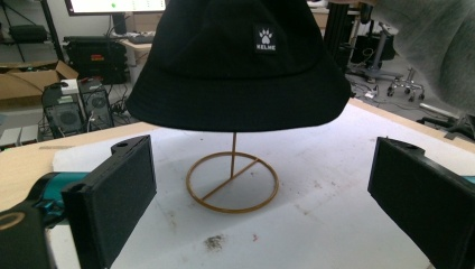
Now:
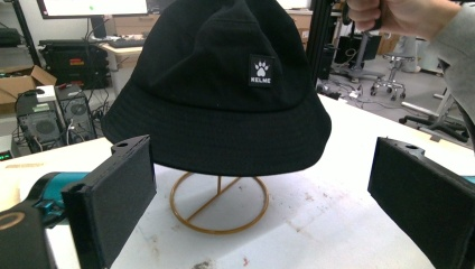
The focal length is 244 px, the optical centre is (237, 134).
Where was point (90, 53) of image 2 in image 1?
[110, 49]
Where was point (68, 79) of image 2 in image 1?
[89, 74]
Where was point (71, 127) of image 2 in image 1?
[91, 119]
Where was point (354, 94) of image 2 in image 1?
[370, 94]
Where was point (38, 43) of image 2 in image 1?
[63, 39]
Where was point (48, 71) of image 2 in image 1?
[71, 66]
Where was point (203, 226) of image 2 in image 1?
[216, 206]
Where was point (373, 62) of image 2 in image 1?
[392, 62]
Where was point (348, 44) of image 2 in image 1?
[366, 43]
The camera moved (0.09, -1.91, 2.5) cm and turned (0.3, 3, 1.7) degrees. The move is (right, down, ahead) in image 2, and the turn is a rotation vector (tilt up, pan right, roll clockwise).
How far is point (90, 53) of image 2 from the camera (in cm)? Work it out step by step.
Same point in image 1: (110, 49)
Lens distortion: small
With the camera's turn undone = (110, 49) rotated by (-0.3, -3, -1.7) degrees = (91, 52)
Disparity in x = 91 − 90 = 1 px, too small to triangulate
Depth by eye ≈ 253.3 cm
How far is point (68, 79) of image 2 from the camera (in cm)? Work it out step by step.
Same point in image 1: (89, 74)
Lens distortion: small
With the camera's turn undone = (89, 74) rotated by (-0.3, -3, -1.7) degrees = (69, 78)
Disparity in x = 69 − 68 = 1 px, too small to triangulate
Depth by eye ≈ 256.2 cm
